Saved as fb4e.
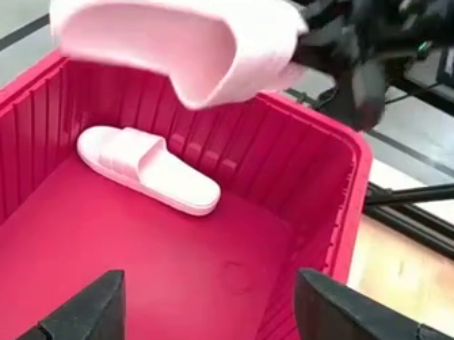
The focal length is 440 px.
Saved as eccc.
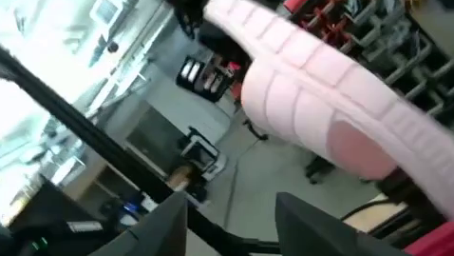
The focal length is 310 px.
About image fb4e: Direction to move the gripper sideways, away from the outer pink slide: right.
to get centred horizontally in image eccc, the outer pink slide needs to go left.
